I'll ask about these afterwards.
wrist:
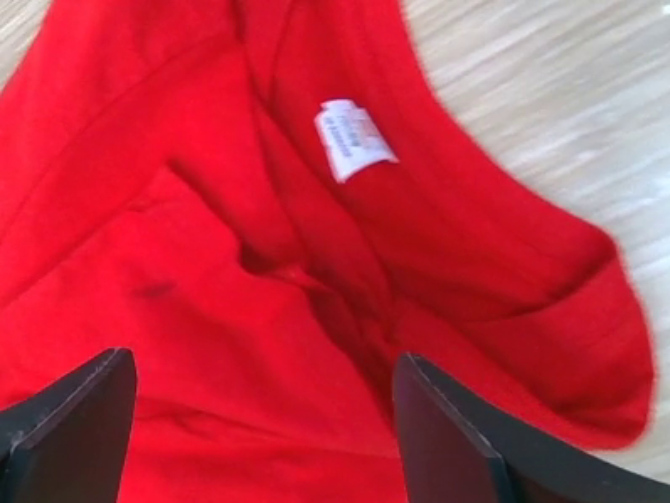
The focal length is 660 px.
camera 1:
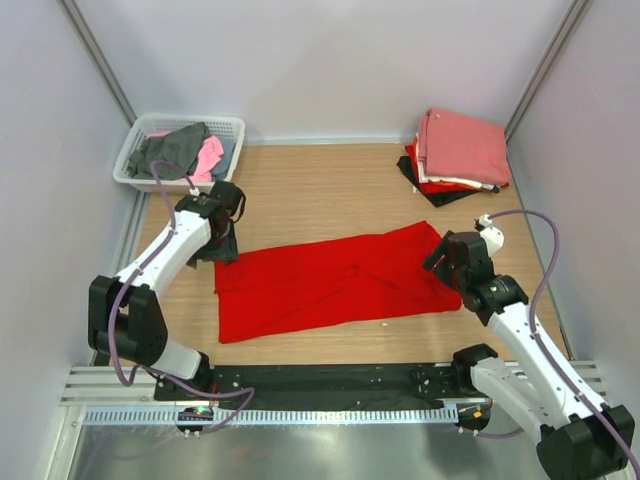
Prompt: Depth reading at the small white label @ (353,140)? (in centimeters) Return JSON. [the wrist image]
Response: {"estimate_cm": 24}

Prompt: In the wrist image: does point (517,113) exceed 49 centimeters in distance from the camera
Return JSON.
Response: {"estimate": false}

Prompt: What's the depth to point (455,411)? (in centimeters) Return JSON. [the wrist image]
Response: {"estimate_cm": 11}

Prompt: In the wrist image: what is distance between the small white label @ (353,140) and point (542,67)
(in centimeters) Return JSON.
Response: {"estimate_cm": 7}

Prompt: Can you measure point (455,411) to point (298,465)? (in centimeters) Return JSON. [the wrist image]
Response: {"estimate_cm": 17}

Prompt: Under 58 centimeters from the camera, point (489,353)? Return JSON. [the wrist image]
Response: {"estimate": true}

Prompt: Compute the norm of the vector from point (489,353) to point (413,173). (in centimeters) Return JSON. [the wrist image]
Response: {"estimate_cm": 7}

